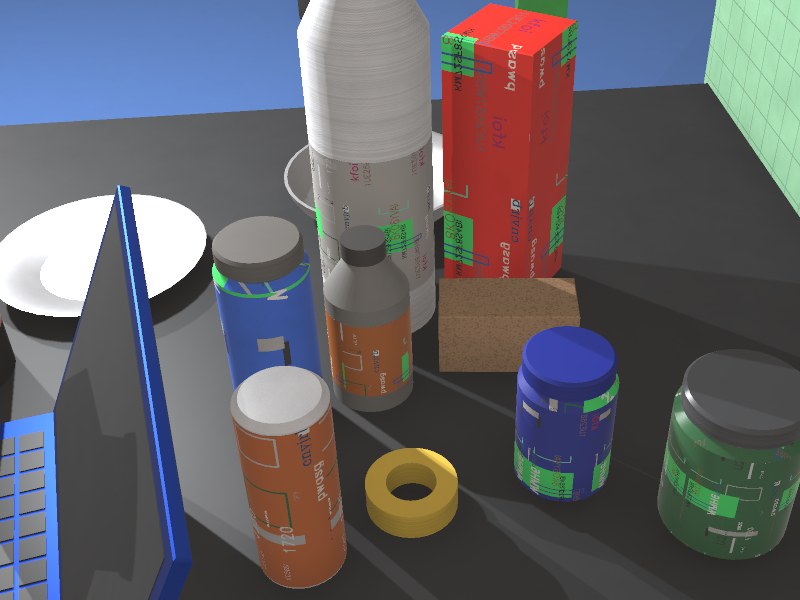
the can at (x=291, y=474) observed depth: 535 mm.
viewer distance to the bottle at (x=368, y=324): 668 mm.
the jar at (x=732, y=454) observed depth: 549 mm.
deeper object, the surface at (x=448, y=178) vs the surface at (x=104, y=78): The surface at (x=104, y=78).
